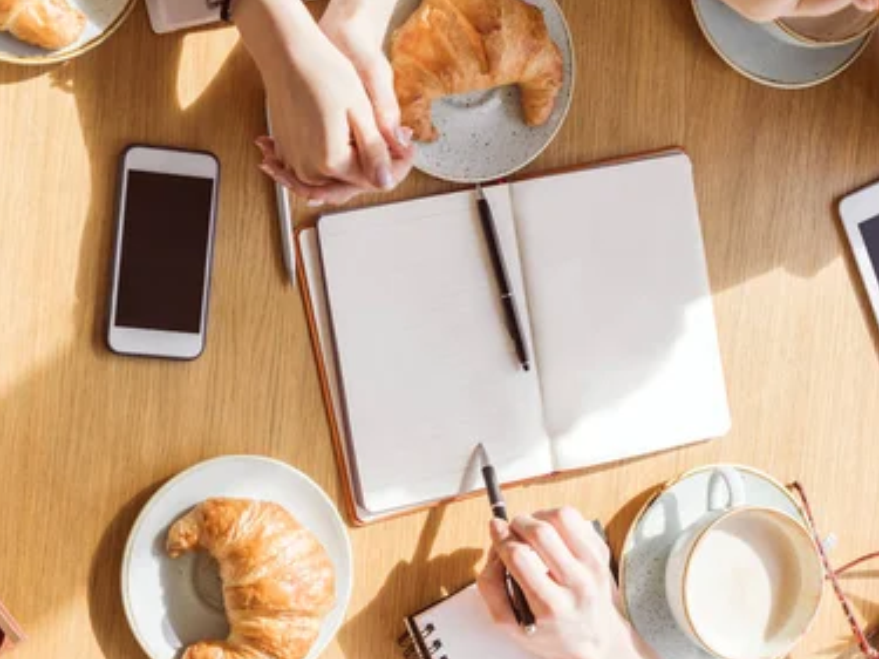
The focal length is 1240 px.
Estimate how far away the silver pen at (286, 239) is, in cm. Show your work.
Edge pixels: (281, 185), (290, 284)
True size across the view ≈ 9.1 cm
Size in the image = √((290 - 281)² + (284 - 185)²) = 99 px
Depth = focal length × true size / size in the image = 1240 × 9.1 / 99 = 114.0 cm
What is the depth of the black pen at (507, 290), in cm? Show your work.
Edge pixels: (479, 187), (526, 371)
True size across the view ≈ 17.8 cm
Size in the image = √((526 - 479)² + (371 - 187)²) = 190 px
Depth = focal length × true size / size in the image = 1240 × 17.8 / 190 = 116.2 cm
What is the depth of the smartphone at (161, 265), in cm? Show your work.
Edge pixels: (172, 147), (153, 358)
True size across the view ≈ 19.0 cm
Size in the image = √((172 - 153)² + (358 - 147)²) = 212 px
Depth = focal length × true size / size in the image = 1240 × 19.0 / 212 = 111.1 cm
